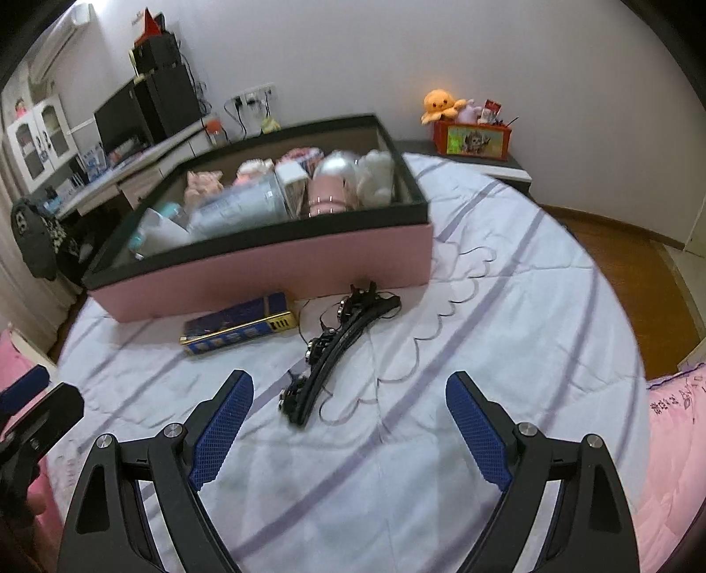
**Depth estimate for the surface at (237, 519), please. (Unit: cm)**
9.3cm

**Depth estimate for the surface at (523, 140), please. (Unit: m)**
0.984m

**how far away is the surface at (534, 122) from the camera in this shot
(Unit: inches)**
34.9in

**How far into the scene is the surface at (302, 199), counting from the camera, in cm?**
20.6cm

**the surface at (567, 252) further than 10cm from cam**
Yes

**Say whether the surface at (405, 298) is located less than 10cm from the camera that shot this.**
No

